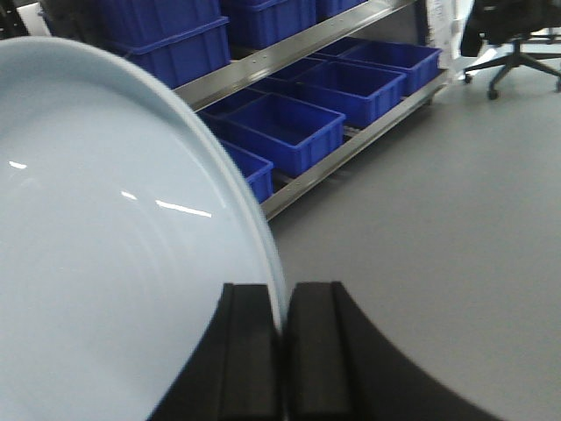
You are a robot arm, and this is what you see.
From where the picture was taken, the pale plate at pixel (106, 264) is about 0.18 meters away.
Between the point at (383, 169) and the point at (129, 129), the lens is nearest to the point at (129, 129).
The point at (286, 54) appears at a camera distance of 1.83 meters.
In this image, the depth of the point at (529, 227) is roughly 1.57 meters.
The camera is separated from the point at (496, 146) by 2.08 meters.
